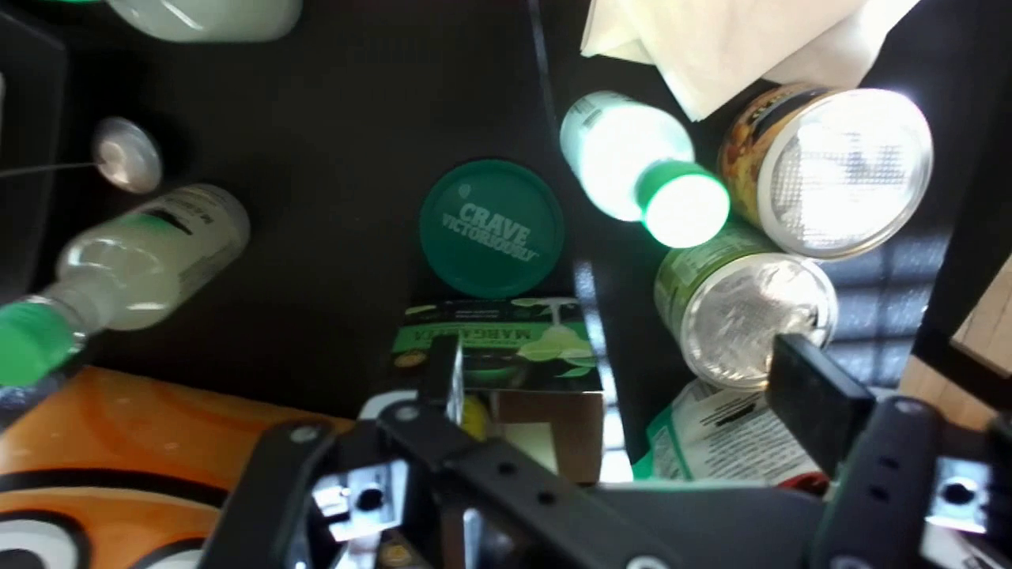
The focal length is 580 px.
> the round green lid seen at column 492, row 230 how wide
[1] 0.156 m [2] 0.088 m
[2]
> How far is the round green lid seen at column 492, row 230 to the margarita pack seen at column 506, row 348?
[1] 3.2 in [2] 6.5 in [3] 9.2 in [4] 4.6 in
[1]
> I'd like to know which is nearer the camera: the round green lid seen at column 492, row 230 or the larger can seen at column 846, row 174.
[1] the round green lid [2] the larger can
[2]
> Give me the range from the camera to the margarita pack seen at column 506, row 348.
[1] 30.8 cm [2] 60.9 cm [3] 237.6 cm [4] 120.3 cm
[1]
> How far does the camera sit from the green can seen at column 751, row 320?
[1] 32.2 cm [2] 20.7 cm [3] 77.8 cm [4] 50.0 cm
[1]
